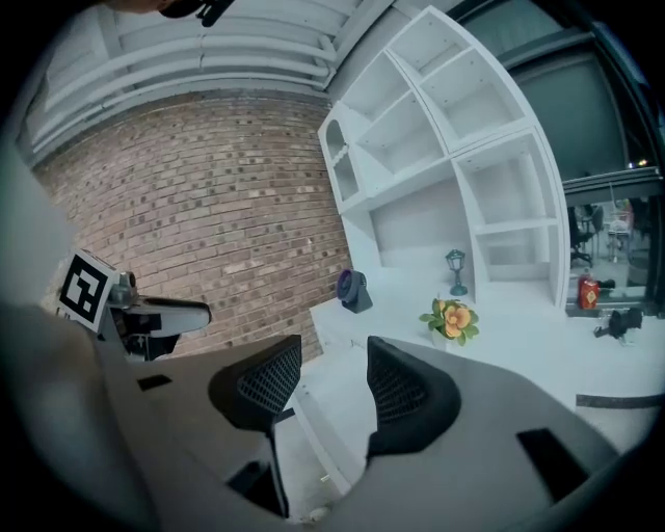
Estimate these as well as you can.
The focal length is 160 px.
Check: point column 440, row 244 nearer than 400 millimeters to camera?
no
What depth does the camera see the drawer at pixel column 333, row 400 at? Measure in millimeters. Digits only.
383
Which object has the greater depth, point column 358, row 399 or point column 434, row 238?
point column 434, row 238
